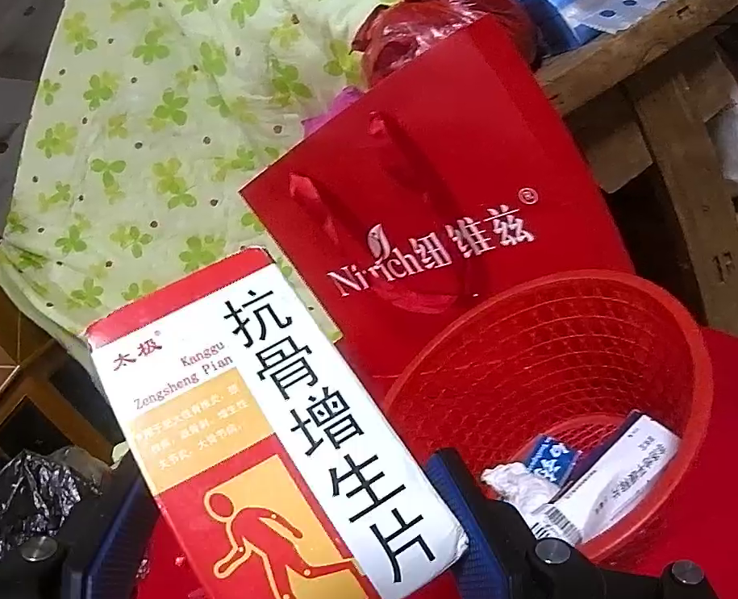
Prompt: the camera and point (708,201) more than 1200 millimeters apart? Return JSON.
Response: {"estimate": false}

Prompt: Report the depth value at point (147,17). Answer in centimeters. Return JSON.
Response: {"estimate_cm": 107.8}

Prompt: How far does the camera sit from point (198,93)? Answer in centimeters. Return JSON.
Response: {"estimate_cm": 113.7}

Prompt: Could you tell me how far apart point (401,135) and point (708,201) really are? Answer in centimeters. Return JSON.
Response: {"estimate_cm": 42.4}

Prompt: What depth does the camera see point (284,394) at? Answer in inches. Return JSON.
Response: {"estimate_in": 4.1}

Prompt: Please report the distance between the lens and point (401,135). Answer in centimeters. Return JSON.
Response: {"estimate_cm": 38.5}

